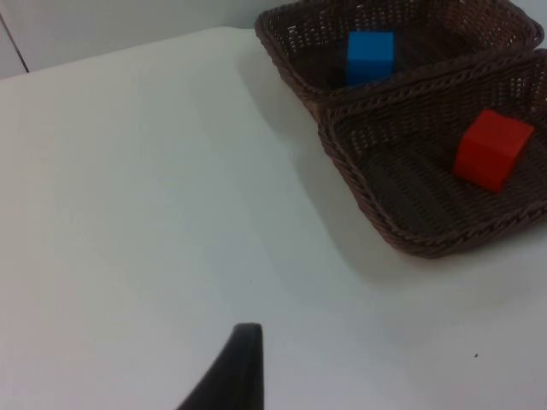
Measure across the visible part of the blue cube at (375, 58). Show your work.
True span ≈ 5.1 cm
Opposite edges: (346, 58), (394, 58)
Span in the image = 394 − 346 = 48 px
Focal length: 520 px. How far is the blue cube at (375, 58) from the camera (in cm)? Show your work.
Depth = focal length × true span ÷ span in the image = 520 × 5.1 ÷ 48 = 55.2 cm
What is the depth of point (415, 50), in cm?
65.9
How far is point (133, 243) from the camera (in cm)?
50.8
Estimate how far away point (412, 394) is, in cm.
39.9
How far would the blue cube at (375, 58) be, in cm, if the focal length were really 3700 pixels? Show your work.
Depth = focal length × true span ÷ span in the image = 3700 × 5.1 ÷ 48 = 393.1 cm
